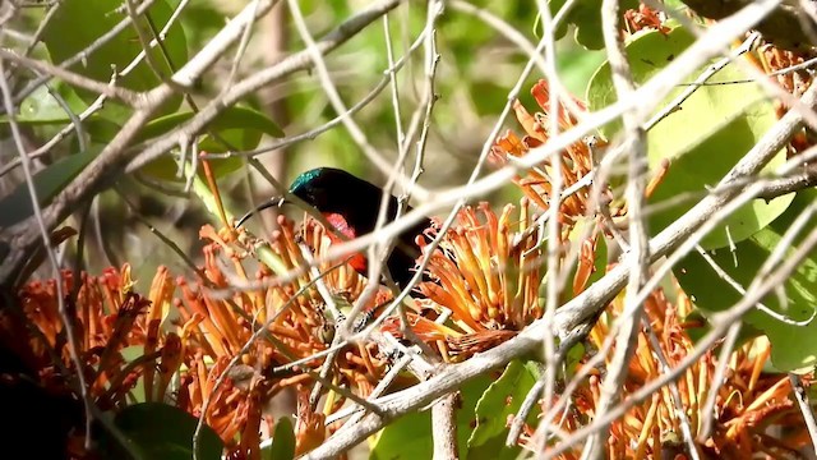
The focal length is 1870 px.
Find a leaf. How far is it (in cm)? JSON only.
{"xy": [697, 136], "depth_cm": 72.4}
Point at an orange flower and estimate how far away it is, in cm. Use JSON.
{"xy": [545, 169], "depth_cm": 74.0}
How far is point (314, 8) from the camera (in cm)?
105.3
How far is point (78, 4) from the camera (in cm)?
77.2
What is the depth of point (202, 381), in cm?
70.2
